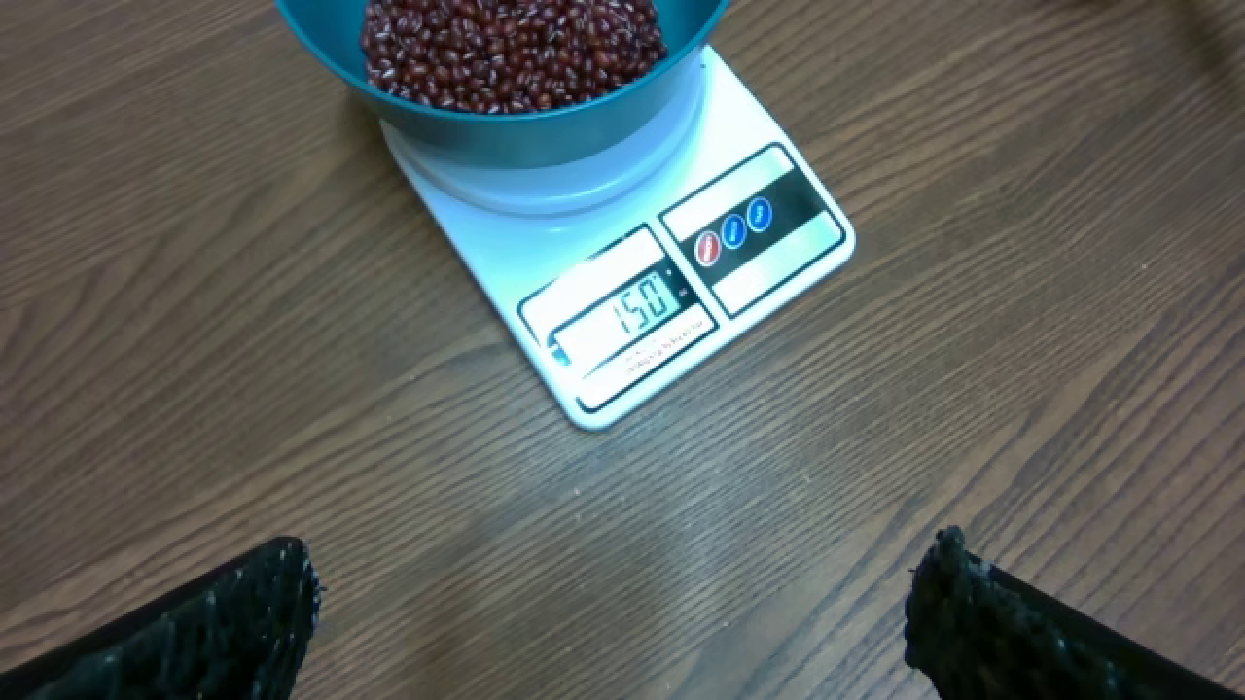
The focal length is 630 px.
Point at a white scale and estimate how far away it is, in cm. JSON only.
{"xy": [637, 249], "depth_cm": 27.1}
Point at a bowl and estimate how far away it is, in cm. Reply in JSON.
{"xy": [537, 139], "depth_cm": 21.6}
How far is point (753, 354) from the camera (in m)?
0.283
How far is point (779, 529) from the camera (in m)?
0.264
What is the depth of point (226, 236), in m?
0.292
